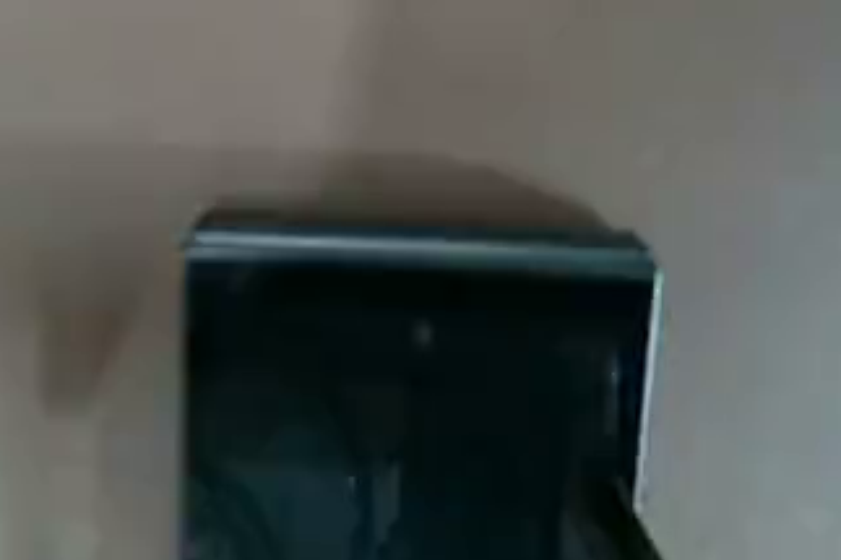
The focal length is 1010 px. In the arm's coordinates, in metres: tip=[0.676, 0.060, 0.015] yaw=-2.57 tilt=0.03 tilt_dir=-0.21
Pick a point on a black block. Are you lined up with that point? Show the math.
Black block: pixel (384, 428)
Where the gripper would land: (271, 485)
Gap right in the picture ≈ 0.017 m
Gap up in the picture ≈ 0.010 m
Picture right, in the arm's axes = (cos(yaw), sin(yaw)) = (cos(-2.57), sin(-2.57)) = (-0.841, -0.541)
Picture up, in the arm's axes = (-sin(yaw), cos(yaw)) = (0.541, -0.841)
Move = gap right × picture right + gap up × picture up = 0.017 × (-0.841, -0.541) + 0.010 × (0.541, -0.841) = (-0.009, -0.018) m
Target = tip + move = (0.676, 0.060) + (-0.009, -0.018) = (0.667, 0.042) m
Length of the move = √((-0.009)² + (-0.018)²) = 0.02012 m
Lined up (within 0.02 m)? 0.02012 ≥ 0.02, so no
